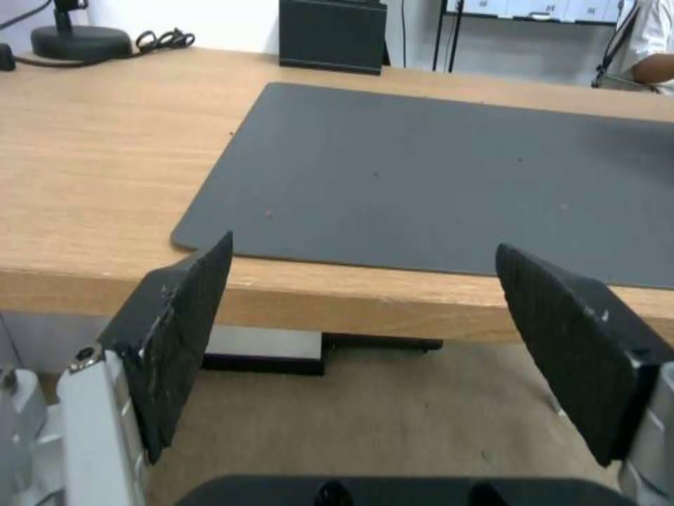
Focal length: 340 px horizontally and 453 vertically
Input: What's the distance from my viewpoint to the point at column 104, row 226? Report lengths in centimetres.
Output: 23.8 cm
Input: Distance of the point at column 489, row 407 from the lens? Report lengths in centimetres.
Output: 116.4 cm
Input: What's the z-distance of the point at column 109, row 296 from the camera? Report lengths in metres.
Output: 0.213 m
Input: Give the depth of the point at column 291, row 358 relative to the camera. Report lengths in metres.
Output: 1.193 m
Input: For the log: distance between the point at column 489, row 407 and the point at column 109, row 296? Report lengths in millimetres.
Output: 1219 mm
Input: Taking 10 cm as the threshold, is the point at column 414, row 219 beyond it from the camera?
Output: Yes
